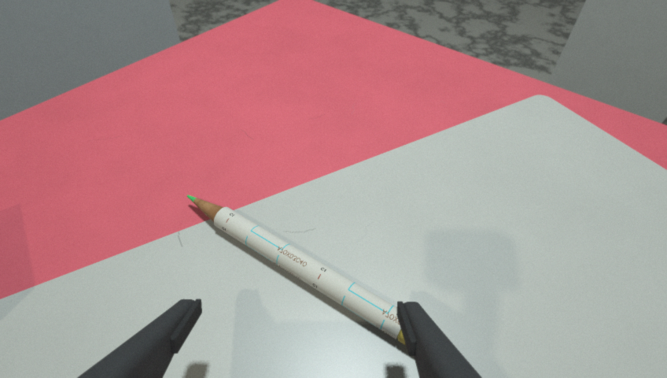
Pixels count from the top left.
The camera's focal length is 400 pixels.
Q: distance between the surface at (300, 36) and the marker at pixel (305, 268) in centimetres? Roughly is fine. ~25 cm
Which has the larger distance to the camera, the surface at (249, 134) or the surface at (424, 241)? The surface at (249, 134)
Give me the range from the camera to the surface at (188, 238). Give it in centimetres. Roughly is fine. ~20 cm
